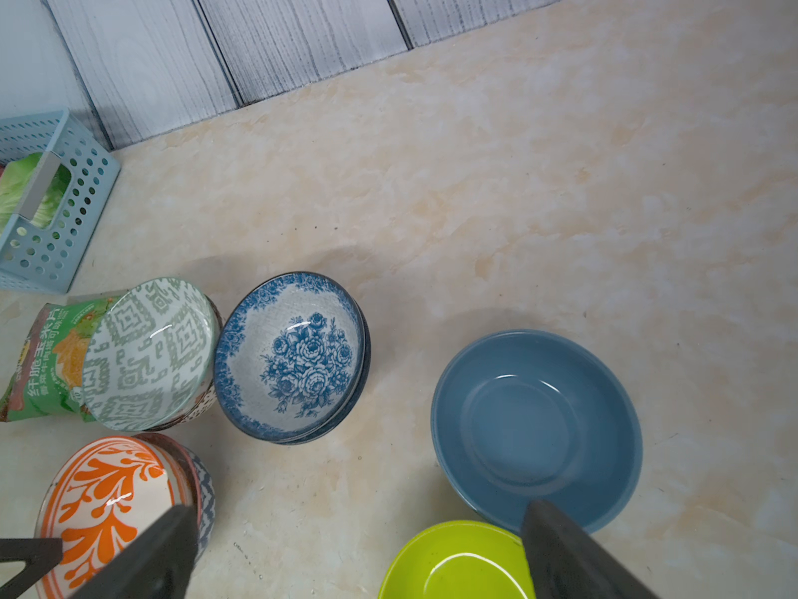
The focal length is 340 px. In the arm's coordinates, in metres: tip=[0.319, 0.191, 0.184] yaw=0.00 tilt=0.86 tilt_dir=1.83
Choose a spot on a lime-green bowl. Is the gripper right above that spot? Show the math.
Lime-green bowl: at (450, 565)
Spot straight below the gripper: (422, 471)
Error right in the picture ≈ 0.016 m
Error up in the picture ≈ -0.051 m
Picture right, in the arm's axes = (cos(yaw), sin(yaw)) = (cos(0.00), sin(0.00)) = (1.000, 0.000)
Picture up, in the arm's axes = (-sin(yaw), cos(yaw)) = (0.000, 1.000)
Move = error right × picture right + error up × picture up = 0.016 × (1.000, 0.000) + (-0.051) × (0.000, 1.000) = (0.016, -0.051) m
Goal = tip + move = (0.319, 0.191) + (0.016, -0.051) = (0.335, 0.140) m
Distance to move = √(0.016² + (-0.051)²) = 0.053 m
Lined up (within 0.02 m)? 0.053 ≥ 0.02, so no
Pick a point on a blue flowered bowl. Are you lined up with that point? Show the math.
Blue flowered bowl: at (289, 358)
Spot straight below the gripper: (422, 471)
Error right in the picture ≈ -0.100 m
Error up in the picture ≈ 0.079 m
Picture right, in the arm's axes = (cos(yaw), sin(yaw)) = (cos(0.00), sin(0.00)) = (1.000, 0.000)
Picture up, in the arm's axes = (-sin(yaw), cos(yaw)) = (0.000, 1.000)
Move = error right × picture right + error up × picture up = -0.100 × (1.000, 0.000) + 0.079 × (0.000, 1.000) = (-0.100, 0.079) m
Goal = tip + move = (0.319, 0.191) + (-0.100, 0.079) = (0.219, 0.270) m
Distance to move = √((-0.100)² + 0.079²) = 0.127 m
Lined up (within 0.02 m)? 0.127 ≥ 0.02, so no
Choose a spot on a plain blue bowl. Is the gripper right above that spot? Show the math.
Plain blue bowl: at (535, 431)
Spot straight below the gripper: (422, 471)
Error right in the picture ≈ 0.079 m
Error up in the picture ≈ 0.026 m
Picture right, in the arm's axes = (cos(yaw), sin(yaw)) = (cos(0.00), sin(0.00)) = (1.000, 0.000)
Picture up, in the arm's axes = (-sin(yaw), cos(yaw)) = (0.000, 1.000)
Move = error right × picture right + error up × picture up = 0.079 × (1.000, 0.000) + 0.026 × (0.000, 1.000) = (0.079, 0.026) m
Goal = tip + move = (0.319, 0.191) + (0.079, 0.026) = (0.398, 0.217) m
Distance to move = √(0.079² + 0.026²) = 0.083 m
Lined up (within 0.02 m)? 0.083 ≥ 0.02, so no
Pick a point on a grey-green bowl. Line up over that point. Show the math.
Grey-green bowl: at (150, 352)
Spot straight below the gripper: (422, 471)
Error right in the picture ≈ -0.222 m
Error up in the picture ≈ 0.086 m
Picture right, in the arm's axes = (cos(yaw), sin(yaw)) = (cos(0.00), sin(0.00)) = (1.000, 0.000)
Picture up, in the arm's axes = (-sin(yaw), cos(yaw)) = (0.000, 1.000)
Move = error right × picture right + error up × picture up = -0.222 × (1.000, 0.000) + 0.086 × (0.000, 1.000) = (-0.222, 0.086) m
Goal = tip + move = (0.319, 0.191) + (-0.222, 0.086) = (0.097, 0.277) m
Distance to move = √((-0.222)² + 0.086²) = 0.238 m
Lined up to begin with (within 0.02 m)? 0.238 ≥ 0.02, so no
